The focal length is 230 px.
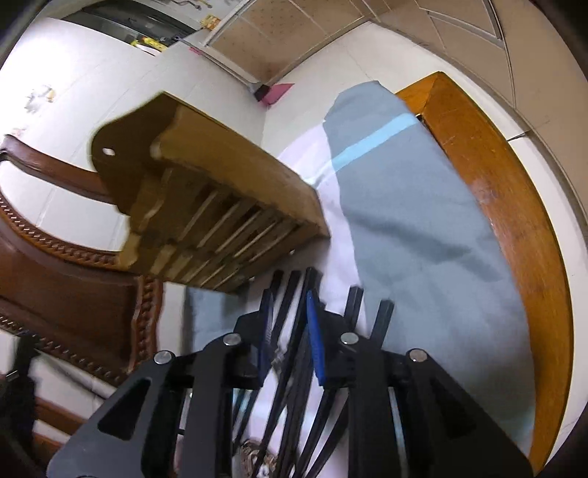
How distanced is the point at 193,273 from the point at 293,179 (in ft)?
0.402

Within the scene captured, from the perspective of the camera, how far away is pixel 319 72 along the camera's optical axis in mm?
1238

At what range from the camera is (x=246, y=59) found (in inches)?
58.40

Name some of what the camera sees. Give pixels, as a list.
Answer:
- orange-brown table (506, 205)

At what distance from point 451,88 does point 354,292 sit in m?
0.196

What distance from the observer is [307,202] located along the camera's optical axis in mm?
176

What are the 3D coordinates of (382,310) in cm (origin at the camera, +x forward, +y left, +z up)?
(12.2, -5.4, -4.2)

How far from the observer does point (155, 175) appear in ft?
0.517

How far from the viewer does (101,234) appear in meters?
0.544

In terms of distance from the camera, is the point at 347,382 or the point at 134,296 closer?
the point at 347,382

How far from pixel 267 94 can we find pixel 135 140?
1.740 meters

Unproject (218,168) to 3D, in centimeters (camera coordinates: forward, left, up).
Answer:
(11.7, 4.1, 3.9)

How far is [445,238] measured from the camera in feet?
0.340

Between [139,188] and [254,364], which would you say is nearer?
[254,364]

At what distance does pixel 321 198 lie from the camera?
0.192m

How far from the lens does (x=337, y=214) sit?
0.173 m

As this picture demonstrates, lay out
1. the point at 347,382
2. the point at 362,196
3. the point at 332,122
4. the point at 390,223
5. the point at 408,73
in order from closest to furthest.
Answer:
the point at 347,382 < the point at 390,223 < the point at 362,196 < the point at 332,122 < the point at 408,73

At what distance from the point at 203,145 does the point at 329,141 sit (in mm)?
131
